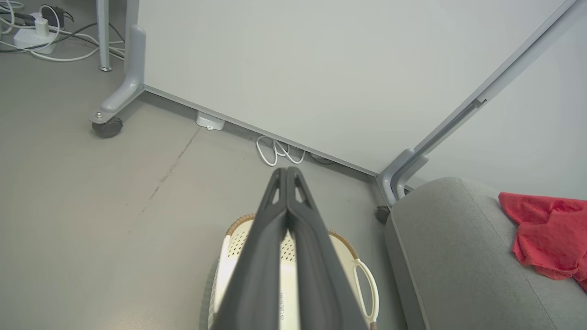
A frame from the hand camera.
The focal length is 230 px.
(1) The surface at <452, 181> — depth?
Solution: 0.589 m
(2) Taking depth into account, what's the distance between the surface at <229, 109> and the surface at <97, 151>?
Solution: 0.368 m
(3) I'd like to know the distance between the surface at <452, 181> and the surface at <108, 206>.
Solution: 0.837 m
